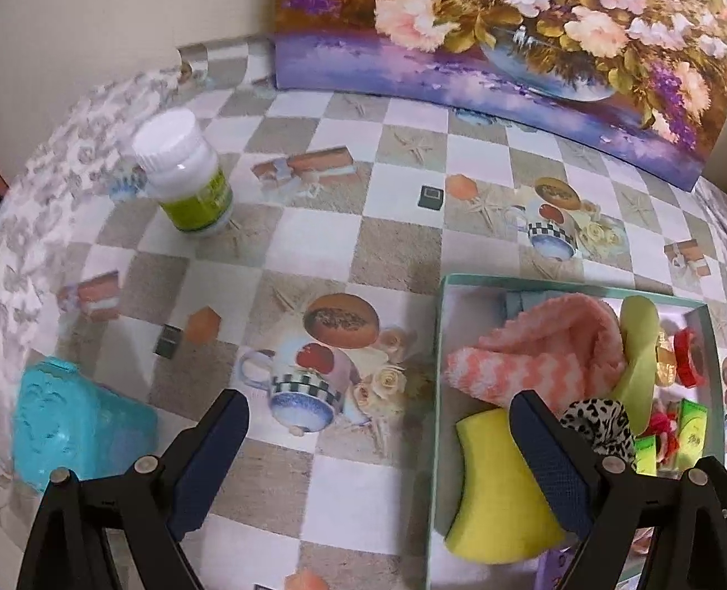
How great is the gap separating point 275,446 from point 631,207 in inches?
16.35

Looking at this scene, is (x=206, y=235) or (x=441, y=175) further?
(x=441, y=175)

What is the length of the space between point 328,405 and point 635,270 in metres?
0.31

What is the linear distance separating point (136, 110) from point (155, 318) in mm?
349

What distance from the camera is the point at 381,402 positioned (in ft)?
0.71

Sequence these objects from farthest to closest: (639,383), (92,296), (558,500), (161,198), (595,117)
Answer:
(595,117) > (92,296) > (161,198) > (639,383) > (558,500)

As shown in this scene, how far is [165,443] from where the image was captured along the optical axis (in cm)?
20.0

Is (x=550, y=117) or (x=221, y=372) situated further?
(x=550, y=117)

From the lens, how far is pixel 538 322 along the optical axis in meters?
0.19

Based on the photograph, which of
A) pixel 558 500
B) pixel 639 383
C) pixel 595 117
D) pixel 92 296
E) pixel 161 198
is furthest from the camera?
pixel 595 117

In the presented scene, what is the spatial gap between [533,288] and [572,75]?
0.27 m

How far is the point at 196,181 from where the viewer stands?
213 millimetres

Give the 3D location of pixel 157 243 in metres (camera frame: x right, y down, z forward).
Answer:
(-0.185, -0.046, 0.266)

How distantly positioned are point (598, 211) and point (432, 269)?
20.0cm

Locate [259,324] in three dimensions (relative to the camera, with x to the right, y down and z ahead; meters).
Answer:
(-0.074, 0.021, 0.237)

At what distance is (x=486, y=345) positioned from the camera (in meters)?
0.20

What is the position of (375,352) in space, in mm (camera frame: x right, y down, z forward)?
(8, 39, 230)

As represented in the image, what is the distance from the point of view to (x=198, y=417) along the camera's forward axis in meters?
0.21

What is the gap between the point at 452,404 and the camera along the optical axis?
208mm

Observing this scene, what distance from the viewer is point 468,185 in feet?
0.94

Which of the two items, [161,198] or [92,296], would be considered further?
[92,296]

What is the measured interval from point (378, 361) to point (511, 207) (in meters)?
0.18

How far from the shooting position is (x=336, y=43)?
0.30 m
